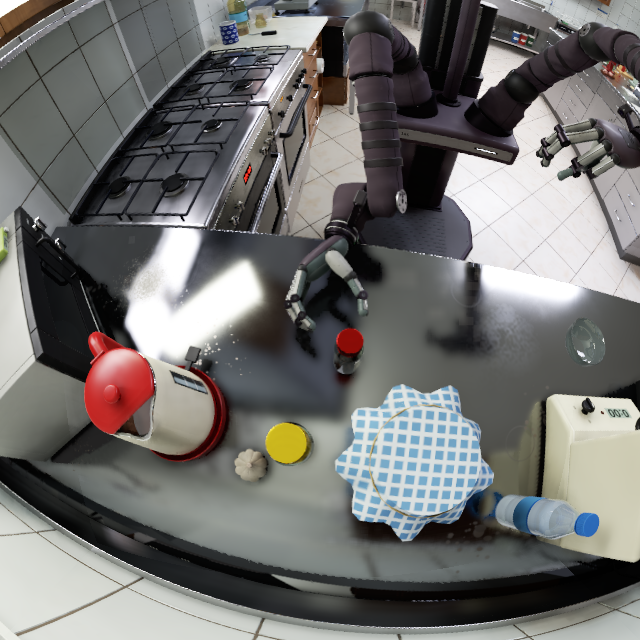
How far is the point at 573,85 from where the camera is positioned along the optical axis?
1.907 m

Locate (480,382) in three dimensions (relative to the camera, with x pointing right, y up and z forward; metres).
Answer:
(0.308, -0.120, 0.575)

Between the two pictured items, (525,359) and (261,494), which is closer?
(261,494)

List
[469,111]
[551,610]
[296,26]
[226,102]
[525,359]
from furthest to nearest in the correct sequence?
[296,26]
[226,102]
[469,111]
[525,359]
[551,610]

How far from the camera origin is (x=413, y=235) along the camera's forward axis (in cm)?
144.9

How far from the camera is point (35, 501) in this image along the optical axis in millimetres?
409

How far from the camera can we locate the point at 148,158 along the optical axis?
90.9 centimetres

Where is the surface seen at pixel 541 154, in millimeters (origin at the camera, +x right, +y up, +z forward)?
(321, 240, 361)

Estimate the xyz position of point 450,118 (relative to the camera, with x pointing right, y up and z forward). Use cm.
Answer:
(41.0, 63.3, 84.7)

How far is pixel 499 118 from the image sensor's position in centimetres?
76.6

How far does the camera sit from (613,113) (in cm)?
147.0

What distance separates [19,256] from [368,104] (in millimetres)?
698

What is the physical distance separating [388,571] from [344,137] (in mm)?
2440

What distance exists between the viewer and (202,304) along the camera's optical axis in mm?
658

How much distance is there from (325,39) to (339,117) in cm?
65.6

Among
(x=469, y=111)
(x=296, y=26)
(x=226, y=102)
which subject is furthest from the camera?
(x=296, y=26)

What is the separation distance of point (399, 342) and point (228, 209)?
23.78 inches

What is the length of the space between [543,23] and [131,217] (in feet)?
18.535

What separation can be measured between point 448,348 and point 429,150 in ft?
3.239

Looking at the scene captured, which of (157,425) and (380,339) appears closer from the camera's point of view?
(157,425)

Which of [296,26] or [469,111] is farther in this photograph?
[296,26]

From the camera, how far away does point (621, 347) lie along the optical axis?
0.583m

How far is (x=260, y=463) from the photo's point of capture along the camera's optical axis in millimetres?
504
